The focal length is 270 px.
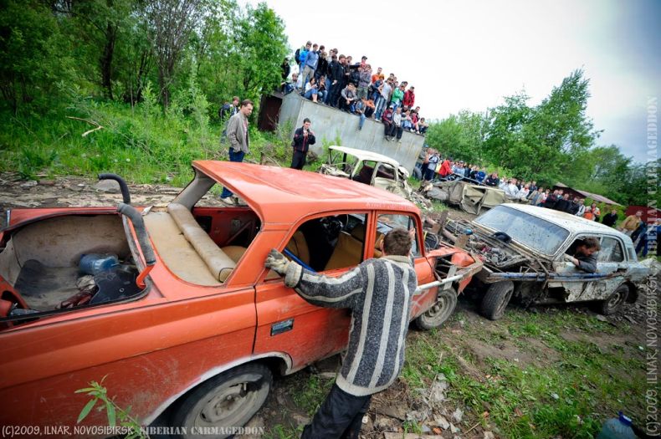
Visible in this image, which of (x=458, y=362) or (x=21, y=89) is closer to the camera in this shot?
(x=458, y=362)

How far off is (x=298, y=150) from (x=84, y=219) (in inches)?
247

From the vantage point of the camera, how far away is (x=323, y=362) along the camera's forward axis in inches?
116

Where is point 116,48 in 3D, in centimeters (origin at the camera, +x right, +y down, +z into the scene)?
(-875, -698, 1115)

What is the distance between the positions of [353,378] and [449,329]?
2.81 meters

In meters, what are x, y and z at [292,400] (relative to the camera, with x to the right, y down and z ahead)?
(-0.35, 1.66, 2.50)

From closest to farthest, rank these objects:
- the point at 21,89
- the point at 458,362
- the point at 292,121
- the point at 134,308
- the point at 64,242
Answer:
the point at 134,308 → the point at 64,242 → the point at 458,362 → the point at 21,89 → the point at 292,121

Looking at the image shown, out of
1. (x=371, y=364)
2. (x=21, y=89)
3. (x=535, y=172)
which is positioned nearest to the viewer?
(x=371, y=364)

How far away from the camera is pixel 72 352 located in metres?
1.26

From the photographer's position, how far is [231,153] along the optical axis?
596 cm

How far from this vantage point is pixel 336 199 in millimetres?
2146

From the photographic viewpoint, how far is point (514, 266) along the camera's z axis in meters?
4.52

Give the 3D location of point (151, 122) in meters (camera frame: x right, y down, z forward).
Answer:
(-5.16, -2.79, 7.83)

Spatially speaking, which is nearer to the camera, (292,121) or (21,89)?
(21,89)

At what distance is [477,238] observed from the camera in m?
5.16

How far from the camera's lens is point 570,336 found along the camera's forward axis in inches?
188

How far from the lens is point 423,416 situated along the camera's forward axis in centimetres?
268

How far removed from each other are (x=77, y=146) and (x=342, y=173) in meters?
6.37

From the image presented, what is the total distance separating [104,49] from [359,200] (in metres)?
14.5

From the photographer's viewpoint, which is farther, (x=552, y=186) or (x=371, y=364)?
(x=552, y=186)

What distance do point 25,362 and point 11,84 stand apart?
319 inches

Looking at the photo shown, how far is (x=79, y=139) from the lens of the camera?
6312 millimetres

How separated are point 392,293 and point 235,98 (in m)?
9.52
